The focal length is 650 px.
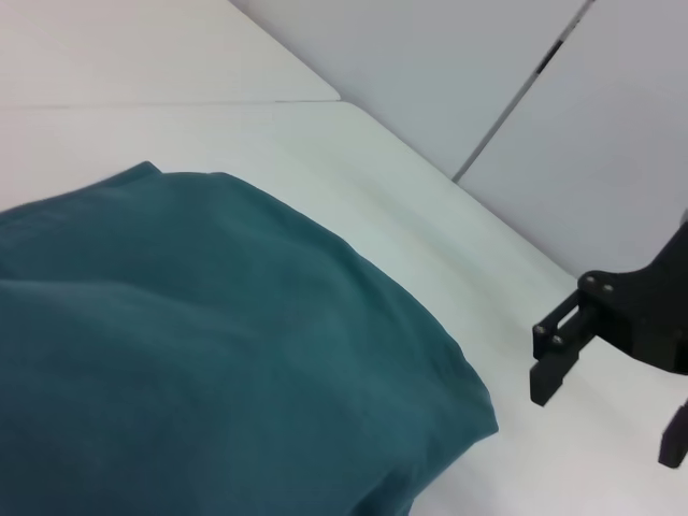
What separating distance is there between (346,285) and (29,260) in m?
0.16

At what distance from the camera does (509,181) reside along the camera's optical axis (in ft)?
2.58

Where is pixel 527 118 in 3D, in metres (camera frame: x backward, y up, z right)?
(-0.756, 0.165, 0.218)

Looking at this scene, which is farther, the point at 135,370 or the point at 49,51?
the point at 49,51

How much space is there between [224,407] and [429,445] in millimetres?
105

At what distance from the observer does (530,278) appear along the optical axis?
0.69 meters

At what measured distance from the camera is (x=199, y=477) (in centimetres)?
21.3

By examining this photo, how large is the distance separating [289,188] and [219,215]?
17.9 centimetres

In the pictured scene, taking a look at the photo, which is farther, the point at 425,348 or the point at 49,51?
the point at 49,51

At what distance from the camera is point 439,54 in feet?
2.57

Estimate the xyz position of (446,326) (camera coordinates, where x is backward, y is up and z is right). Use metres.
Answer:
(-0.506, -0.049, 0.085)

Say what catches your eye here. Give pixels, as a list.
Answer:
- shirt [194,355]

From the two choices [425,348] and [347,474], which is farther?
[425,348]

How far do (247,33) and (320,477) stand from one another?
27.43 inches

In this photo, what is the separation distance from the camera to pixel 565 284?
2.439 ft

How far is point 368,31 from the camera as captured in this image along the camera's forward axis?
81.5cm

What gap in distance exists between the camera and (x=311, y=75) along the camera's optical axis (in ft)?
2.75

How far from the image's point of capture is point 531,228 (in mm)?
792
